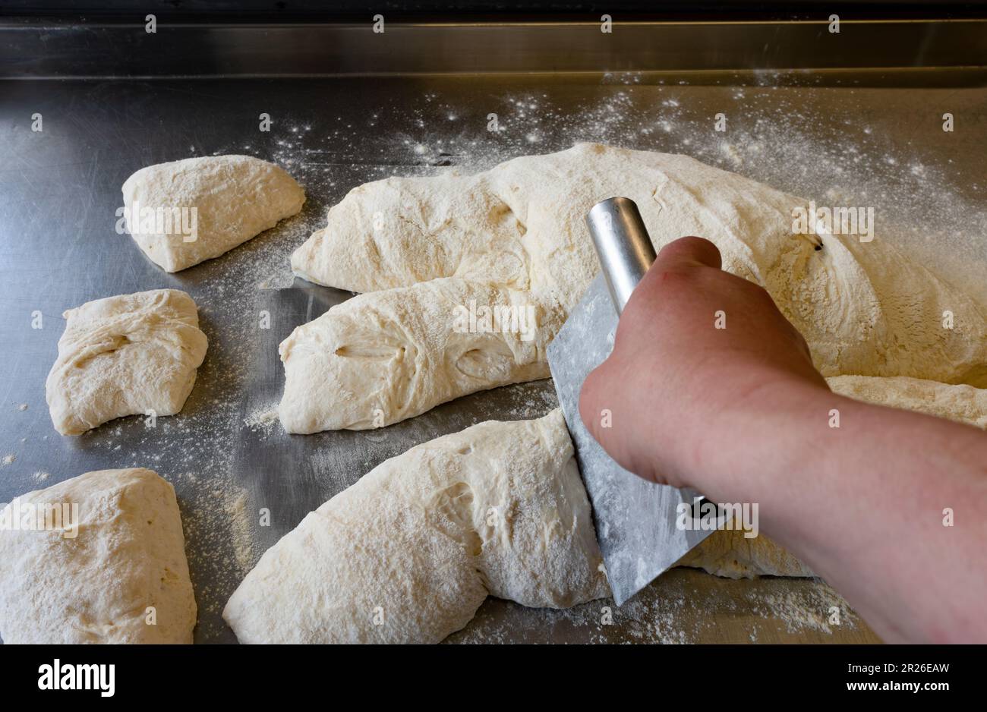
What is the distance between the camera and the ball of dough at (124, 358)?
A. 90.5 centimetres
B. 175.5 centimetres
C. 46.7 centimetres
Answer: C
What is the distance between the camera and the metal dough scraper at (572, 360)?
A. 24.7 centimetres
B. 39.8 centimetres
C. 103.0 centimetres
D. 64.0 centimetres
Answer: B
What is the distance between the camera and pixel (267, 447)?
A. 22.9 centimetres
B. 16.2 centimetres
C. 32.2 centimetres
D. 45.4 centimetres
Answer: D
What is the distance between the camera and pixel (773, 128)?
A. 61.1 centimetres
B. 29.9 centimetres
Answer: A
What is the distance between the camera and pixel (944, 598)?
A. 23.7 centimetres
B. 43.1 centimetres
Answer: A
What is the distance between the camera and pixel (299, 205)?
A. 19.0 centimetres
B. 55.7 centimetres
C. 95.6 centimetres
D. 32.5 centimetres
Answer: B
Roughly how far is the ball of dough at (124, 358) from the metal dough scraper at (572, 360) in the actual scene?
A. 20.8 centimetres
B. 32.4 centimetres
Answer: A
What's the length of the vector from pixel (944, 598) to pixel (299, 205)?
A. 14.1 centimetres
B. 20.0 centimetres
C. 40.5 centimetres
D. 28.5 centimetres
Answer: C
